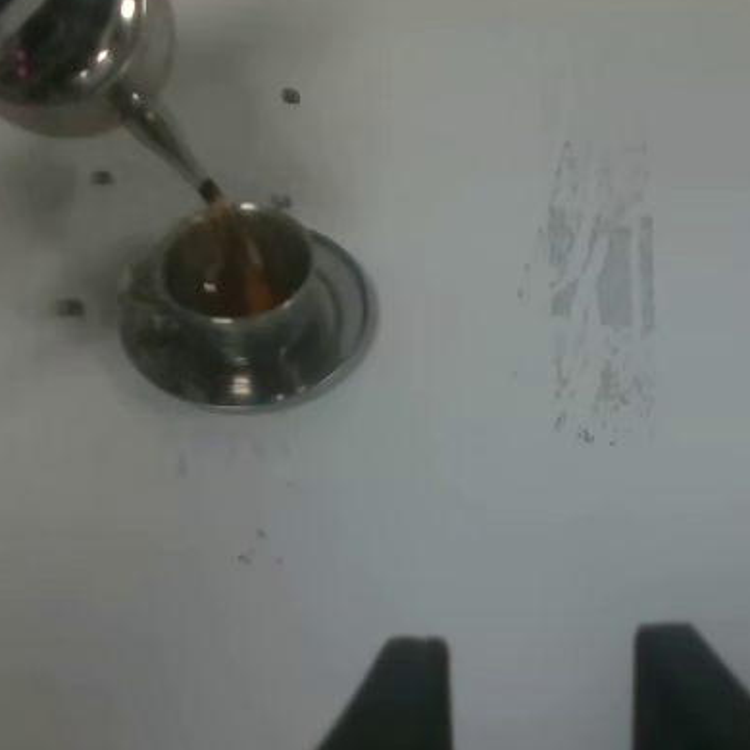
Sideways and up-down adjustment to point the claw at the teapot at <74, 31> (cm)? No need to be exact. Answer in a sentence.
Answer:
Centering the claw on the teapot at <74, 31> means moving it 12 centimeters left and 4 centimeters up.
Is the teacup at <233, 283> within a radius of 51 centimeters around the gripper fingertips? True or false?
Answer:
True.
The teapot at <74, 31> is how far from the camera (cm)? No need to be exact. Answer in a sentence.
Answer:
From where the picture was taken, the teapot at <74, 31> is about 34 centimeters away.
